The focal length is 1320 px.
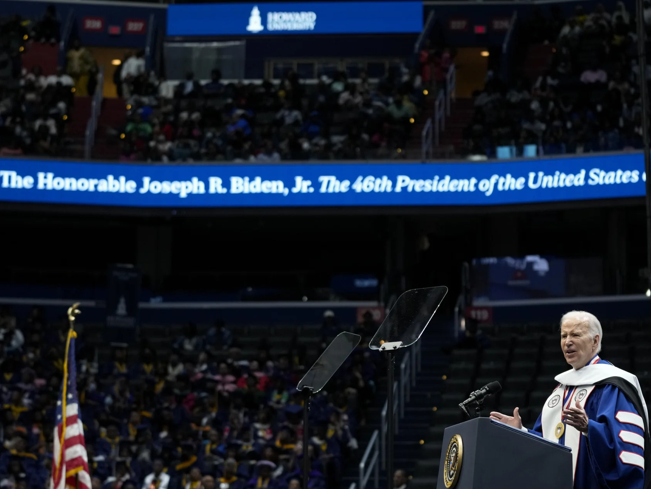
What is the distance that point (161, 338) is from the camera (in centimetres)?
2247

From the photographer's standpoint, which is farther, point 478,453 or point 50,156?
point 50,156

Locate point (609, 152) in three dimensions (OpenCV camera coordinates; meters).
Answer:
(4.66, -1.50, 21.65)

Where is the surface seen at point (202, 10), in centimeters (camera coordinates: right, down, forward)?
(-249, -476, 2701)

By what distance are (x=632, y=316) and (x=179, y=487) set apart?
8893mm

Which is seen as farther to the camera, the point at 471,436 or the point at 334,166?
the point at 334,166

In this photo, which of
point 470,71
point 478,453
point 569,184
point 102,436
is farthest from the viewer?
point 470,71

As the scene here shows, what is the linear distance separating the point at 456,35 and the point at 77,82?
7.71 m

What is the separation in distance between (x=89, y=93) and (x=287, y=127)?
4675 millimetres

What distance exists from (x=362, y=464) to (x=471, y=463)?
11.2 metres

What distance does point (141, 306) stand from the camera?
941 inches

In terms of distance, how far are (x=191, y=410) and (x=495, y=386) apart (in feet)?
45.3

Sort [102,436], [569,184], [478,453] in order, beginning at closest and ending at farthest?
1. [478,453]
2. [102,436]
3. [569,184]

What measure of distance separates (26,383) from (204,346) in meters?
3.07

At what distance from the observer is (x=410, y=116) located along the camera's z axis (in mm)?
23943

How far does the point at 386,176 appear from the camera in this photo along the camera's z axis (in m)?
22.8

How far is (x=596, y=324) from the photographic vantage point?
5.73 metres

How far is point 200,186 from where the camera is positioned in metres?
23.1

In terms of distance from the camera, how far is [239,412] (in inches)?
718

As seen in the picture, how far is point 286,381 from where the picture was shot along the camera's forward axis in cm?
1955

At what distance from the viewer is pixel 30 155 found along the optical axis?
2290 centimetres

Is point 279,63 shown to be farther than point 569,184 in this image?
Yes

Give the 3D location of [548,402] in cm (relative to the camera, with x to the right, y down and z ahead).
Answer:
(101, 71, 596)
